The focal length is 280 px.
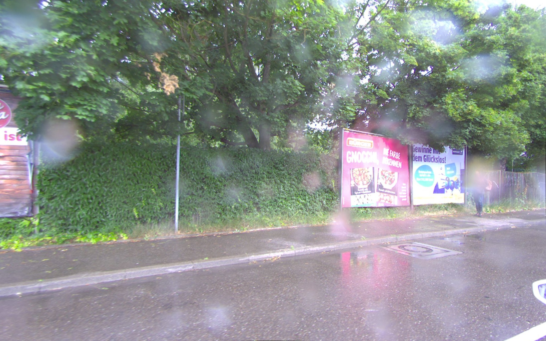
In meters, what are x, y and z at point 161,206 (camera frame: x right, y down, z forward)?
(-2.85, 0.81, 7.06)

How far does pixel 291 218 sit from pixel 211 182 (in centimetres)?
259

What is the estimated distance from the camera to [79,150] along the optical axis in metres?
6.22

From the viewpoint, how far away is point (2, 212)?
5643 mm

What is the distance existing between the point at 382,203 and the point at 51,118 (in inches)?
396

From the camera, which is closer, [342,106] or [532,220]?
[342,106]

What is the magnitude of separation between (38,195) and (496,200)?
689 inches

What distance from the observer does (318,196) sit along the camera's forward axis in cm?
930

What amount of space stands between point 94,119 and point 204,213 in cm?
401

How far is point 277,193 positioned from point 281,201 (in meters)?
0.26

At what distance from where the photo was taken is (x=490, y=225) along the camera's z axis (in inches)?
365

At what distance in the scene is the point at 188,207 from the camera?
735cm

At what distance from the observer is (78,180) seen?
6198 mm

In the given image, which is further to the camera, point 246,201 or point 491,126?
point 491,126

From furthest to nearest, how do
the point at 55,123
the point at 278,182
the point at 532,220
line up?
the point at 532,220 > the point at 278,182 > the point at 55,123

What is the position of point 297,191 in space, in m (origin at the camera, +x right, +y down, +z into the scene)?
(0.73, 0.58, 8.92)

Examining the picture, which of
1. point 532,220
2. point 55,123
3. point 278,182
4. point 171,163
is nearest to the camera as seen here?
point 55,123

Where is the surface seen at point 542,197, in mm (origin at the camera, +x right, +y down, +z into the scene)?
(16084, 1461, 16864)

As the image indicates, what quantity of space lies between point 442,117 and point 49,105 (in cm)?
1044

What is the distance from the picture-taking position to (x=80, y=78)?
3.81 meters

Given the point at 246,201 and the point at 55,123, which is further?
the point at 246,201

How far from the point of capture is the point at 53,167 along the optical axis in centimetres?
604

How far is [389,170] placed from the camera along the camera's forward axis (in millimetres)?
11063
